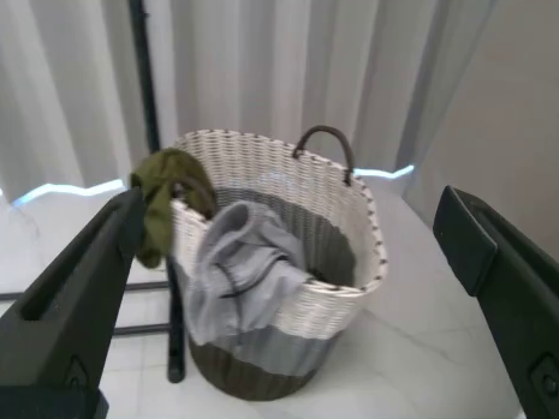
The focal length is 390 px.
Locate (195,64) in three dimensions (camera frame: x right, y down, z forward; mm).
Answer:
(-270, -464, 1232)

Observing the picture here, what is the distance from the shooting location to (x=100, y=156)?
1363 mm

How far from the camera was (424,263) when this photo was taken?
1218mm

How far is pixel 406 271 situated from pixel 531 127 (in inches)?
19.89

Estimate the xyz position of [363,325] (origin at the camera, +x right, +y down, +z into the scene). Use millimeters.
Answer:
(213, 297, 1002)

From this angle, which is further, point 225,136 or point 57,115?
point 57,115

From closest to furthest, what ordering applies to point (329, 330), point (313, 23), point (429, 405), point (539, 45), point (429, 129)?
point (329, 330) < point (429, 405) < point (539, 45) < point (313, 23) < point (429, 129)

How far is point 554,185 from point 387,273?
47.2cm

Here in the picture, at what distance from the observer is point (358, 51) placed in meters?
1.277

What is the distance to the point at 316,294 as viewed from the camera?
0.522m

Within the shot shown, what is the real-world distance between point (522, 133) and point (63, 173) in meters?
1.459

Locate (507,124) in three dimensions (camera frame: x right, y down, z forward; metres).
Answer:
(0.628, -0.235, 1.096)

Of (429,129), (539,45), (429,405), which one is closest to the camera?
(429,405)

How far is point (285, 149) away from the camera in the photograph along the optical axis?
821mm

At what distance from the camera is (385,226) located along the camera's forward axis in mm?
1357

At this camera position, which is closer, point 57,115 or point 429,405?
point 429,405

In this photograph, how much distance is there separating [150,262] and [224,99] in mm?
801

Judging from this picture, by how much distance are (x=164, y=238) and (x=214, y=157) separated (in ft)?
1.078

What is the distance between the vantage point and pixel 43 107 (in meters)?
1.225

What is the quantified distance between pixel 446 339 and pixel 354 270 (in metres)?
0.431

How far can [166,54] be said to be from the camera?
1.183m

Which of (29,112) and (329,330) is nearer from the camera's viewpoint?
(329,330)

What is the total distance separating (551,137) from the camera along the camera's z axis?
97.6cm
